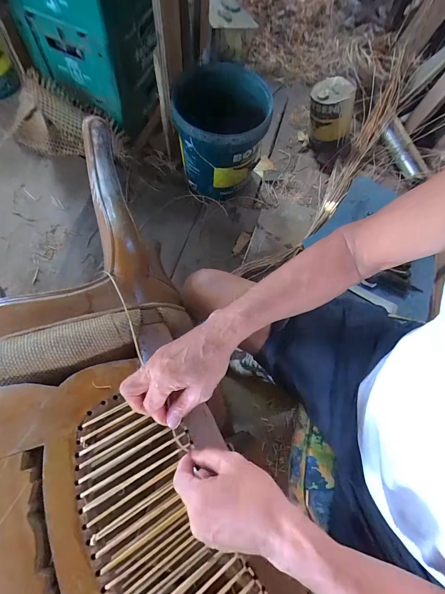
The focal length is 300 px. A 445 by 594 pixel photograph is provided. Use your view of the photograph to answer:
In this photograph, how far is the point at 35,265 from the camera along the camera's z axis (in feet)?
3.322

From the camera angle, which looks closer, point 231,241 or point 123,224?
point 123,224

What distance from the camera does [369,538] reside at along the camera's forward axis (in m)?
0.397

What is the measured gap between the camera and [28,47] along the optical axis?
0.920m

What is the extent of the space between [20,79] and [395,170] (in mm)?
1364

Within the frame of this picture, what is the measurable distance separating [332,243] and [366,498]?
352mm

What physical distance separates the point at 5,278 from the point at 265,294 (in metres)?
1.006

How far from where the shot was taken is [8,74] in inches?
43.13

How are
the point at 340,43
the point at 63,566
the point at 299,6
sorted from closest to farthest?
the point at 63,566 < the point at 340,43 < the point at 299,6

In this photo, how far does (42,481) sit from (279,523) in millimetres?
260

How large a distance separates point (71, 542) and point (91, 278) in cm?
83.5

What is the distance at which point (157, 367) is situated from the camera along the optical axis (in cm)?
34.2

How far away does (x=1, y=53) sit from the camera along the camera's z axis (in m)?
1.030

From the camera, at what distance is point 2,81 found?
44.08 inches

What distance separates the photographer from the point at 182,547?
335mm

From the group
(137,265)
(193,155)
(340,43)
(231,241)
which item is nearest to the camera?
(137,265)

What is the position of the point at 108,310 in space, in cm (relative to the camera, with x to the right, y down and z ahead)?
(-16.7, 2.0, 43.8)

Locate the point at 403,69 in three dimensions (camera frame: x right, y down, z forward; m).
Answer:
(0.760, -0.955, 1.254)

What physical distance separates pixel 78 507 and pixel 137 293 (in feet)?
0.901

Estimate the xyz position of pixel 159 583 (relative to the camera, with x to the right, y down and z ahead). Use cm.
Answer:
(-6.7, 30.2, 31.5)

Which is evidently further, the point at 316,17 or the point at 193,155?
the point at 316,17

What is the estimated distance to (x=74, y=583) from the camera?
0.963 feet

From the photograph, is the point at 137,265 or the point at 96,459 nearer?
the point at 96,459
